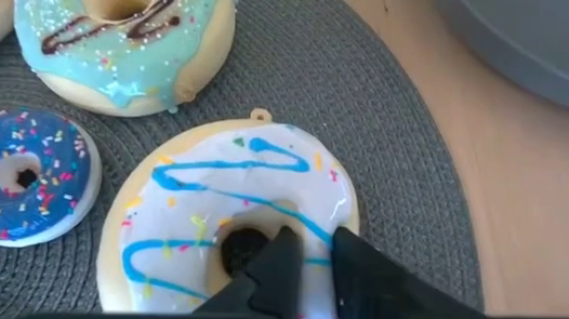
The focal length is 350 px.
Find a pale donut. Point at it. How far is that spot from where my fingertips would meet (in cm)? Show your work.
Where the fingertips would meet: at (314, 254), depth ≈ 10.9 cm
Pale donut: at (121, 76), depth ≈ 11.6 cm
Ahead = object depth - fingertip depth = 11.6 - 10.9 = 0.7 cm
Right of the fingertips ≈ -6.3 cm
Down from the fingertips ≈ -5.8 cm
Distance = √(ahead² + right² + down²) = √(0.7² + (-6.3)² + (-5.8)²) = 8.6 cm
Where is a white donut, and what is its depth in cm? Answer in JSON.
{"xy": [243, 173], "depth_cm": 10.1}
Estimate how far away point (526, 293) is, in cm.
12.1
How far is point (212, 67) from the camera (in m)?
0.129
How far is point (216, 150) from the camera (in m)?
0.102
